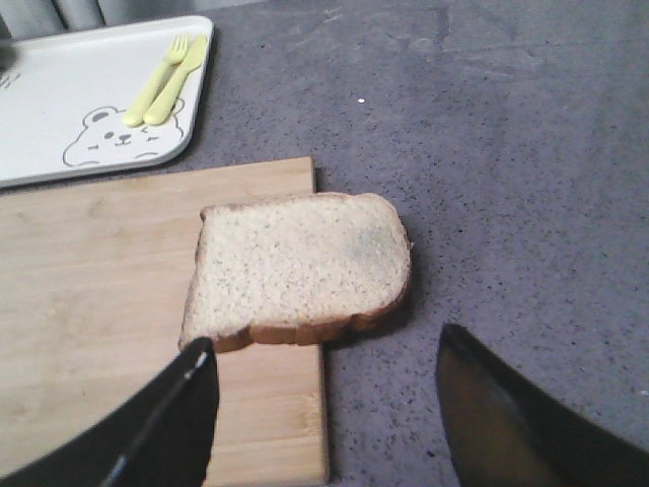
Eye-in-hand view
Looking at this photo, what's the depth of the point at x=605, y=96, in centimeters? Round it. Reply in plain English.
In this image, the depth of the point at x=605, y=96 is roughly 42 cm.
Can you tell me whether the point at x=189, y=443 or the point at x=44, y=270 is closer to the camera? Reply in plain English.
In the comparison between the point at x=189, y=443 and the point at x=44, y=270, the closer to the camera is the point at x=189, y=443.
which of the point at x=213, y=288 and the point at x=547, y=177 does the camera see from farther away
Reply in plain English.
When the point at x=213, y=288 and the point at x=547, y=177 are compared by camera distance, the farther is the point at x=547, y=177.
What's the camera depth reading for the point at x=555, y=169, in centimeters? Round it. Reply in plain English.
The distance from the camera to the point at x=555, y=169 is 38 cm.
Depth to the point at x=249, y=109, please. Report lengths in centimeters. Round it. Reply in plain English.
The point at x=249, y=109 appears at a camera distance of 49 cm.
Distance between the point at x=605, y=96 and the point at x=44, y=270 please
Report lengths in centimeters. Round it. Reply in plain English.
A straight line from the point at x=605, y=96 to the point at x=44, y=270 would be 46 cm long.
